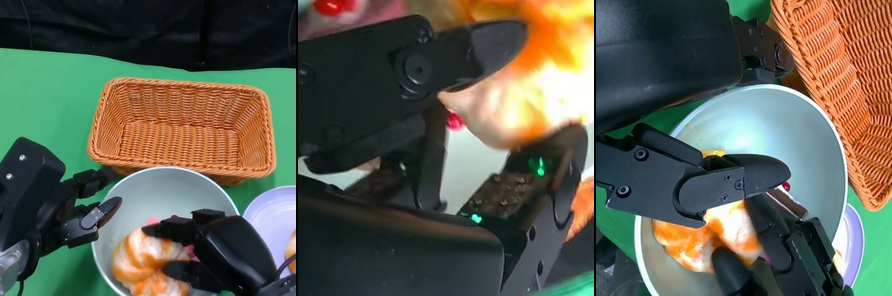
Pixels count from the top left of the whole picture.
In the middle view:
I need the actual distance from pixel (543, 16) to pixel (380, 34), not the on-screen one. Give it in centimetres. Around 6.4 cm.
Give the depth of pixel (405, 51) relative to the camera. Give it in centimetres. Around 8.1 cm.
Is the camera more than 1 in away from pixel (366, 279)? Yes.
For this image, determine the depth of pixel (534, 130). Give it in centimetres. Around 12.7 cm.
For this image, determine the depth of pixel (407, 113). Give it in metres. Around 0.084 m.
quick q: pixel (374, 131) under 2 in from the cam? No.
